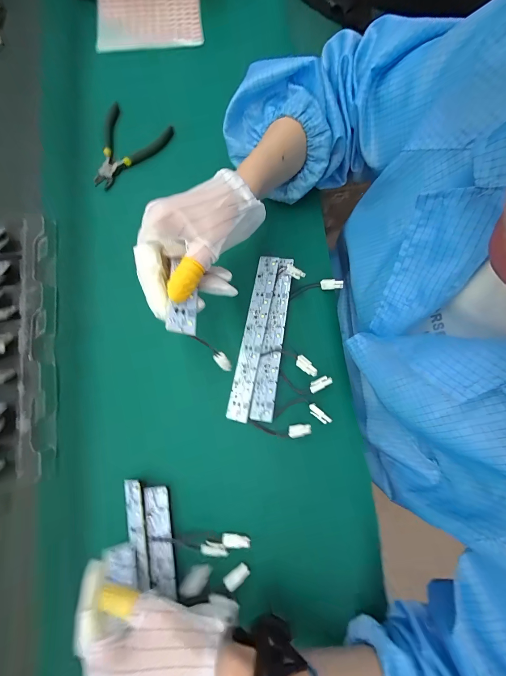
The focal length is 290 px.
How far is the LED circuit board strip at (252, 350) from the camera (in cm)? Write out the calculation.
Opposite edges: (269, 257), (236, 421)
Actual span ≈ 19.4 cm
Span in the image = √((269 − 236)² + (421 − 257)²) = 167 px
Distance = focal length × actual span ÷ span in the image = 290 × 19.4 ÷ 167 = 33.7 cm
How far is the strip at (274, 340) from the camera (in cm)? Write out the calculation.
Opposite edges: (284, 259), (260, 423)
Actual span ≈ 19.3 cm
Span in the image = √((284 − 260)² + (423 − 259)²) = 166 px
Distance = focal length × actual span ÷ span in the image = 290 × 19.3 ÷ 166 = 33.7 cm
